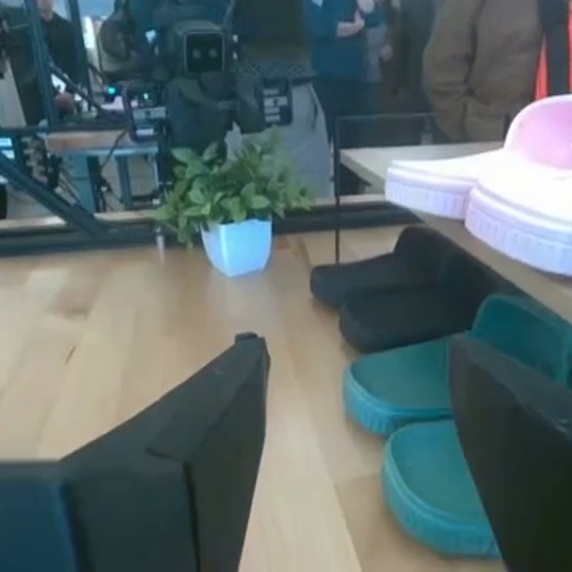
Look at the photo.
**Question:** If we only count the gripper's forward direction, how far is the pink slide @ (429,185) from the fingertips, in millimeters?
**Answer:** approximately 199 mm

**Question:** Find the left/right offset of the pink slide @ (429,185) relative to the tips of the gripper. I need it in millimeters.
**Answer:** right by 57 mm

